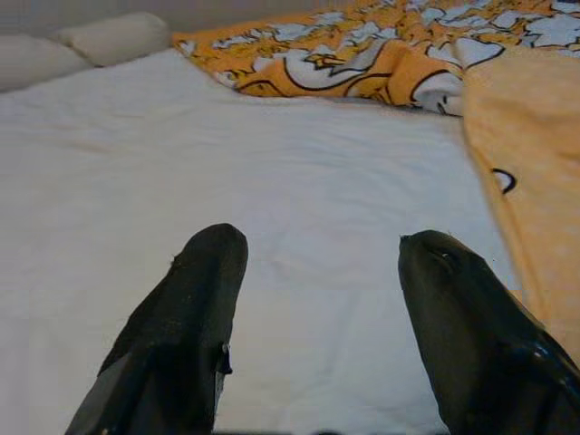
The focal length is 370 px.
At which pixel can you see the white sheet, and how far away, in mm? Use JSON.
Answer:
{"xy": [273, 181], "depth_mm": 467}

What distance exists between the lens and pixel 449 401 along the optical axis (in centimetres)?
7.4

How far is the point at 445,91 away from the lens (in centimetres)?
51.4

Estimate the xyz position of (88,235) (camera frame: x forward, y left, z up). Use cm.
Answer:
(42.1, 23.7, -2.2)

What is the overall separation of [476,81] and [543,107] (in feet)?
0.32

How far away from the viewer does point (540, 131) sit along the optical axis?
408 mm

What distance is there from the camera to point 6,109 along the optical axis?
84.1cm

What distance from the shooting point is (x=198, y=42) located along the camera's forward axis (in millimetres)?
1046

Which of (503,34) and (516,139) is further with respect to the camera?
(503,34)

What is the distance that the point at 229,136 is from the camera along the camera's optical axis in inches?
22.96

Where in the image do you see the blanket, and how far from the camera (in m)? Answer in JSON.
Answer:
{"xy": [526, 146], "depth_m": 0.403}

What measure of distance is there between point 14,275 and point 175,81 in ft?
1.98

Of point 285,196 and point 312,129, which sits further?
point 312,129

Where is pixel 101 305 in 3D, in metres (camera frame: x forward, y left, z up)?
(0.336, 0.177, -0.083)

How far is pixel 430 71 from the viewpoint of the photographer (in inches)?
20.94

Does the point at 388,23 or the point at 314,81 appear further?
the point at 388,23

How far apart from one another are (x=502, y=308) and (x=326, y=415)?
23.4cm

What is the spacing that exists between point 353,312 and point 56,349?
251 millimetres

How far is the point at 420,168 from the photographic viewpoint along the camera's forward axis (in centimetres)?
44.8
